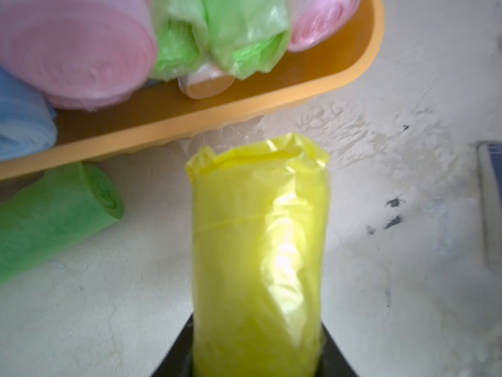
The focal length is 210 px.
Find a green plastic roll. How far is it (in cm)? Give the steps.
Location: (70, 204)
Endpoints: (12, 197), (47, 259)
Span in pixels = sqrt((47 - 12)^2 + (259 - 197)^2) = 71 px
Real span ≈ 4.0 cm
Depth = focal length * real span / span in pixels = 210 * 4.0 / 71 = 11.8 cm
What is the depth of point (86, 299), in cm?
15.4
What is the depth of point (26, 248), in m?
0.121
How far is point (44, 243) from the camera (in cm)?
12.3
